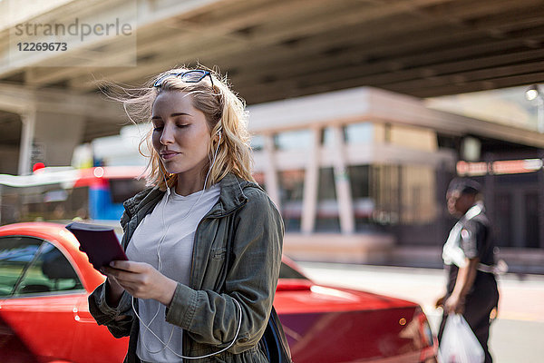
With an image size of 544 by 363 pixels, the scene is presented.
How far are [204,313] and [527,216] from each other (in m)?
23.2

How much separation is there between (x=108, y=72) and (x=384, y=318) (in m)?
9.52

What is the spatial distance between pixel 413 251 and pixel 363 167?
405cm

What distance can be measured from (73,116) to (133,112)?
1699 centimetres

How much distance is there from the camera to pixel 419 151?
27469mm

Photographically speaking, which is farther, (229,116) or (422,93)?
(422,93)

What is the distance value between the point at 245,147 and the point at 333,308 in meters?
1.73

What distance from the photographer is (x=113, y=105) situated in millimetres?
17641

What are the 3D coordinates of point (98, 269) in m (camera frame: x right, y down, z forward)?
(-0.45, 0.23, 1.66)

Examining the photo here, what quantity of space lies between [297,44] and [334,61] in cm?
292

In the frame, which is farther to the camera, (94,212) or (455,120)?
(455,120)

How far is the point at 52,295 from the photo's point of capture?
338 cm

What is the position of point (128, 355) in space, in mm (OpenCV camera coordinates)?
(-439, 530, 1959)

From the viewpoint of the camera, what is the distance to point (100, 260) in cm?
162

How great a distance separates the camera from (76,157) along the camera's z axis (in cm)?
1717

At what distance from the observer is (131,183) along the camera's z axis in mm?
15477

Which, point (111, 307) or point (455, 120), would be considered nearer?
point (111, 307)

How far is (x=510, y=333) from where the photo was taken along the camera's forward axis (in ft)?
28.6

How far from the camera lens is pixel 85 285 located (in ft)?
11.0

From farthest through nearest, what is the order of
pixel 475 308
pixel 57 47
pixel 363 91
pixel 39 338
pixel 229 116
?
pixel 363 91 → pixel 57 47 → pixel 475 308 → pixel 39 338 → pixel 229 116

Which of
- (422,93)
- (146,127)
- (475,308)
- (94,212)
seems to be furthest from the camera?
(422,93)

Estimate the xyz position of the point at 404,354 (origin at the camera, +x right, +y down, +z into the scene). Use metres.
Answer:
(0.73, 0.94, 3.51)

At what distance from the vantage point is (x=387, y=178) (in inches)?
1009
